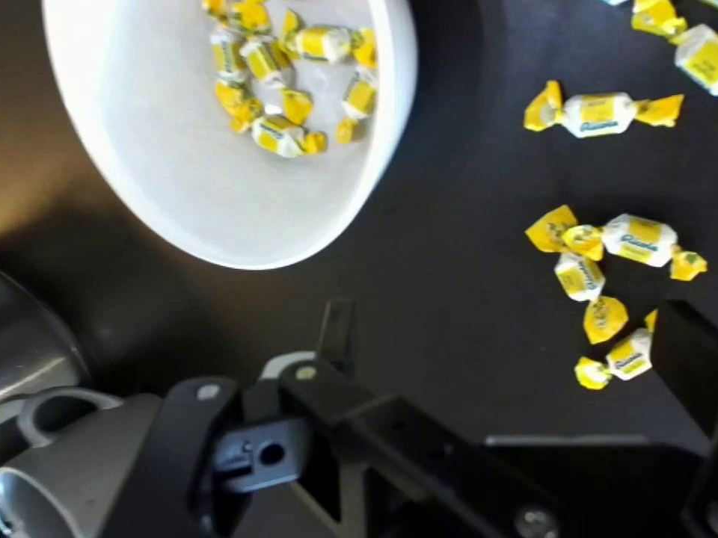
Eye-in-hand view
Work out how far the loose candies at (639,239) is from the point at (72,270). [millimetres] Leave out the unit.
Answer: 416
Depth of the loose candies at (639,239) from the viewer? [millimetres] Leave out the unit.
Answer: 214
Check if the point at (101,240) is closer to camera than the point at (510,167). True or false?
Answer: False
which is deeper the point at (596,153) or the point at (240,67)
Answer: point at (240,67)
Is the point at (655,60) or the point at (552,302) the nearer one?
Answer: point at (655,60)
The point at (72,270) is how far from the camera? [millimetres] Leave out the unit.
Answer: 455
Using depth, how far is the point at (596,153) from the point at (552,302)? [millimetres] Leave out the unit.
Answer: 75
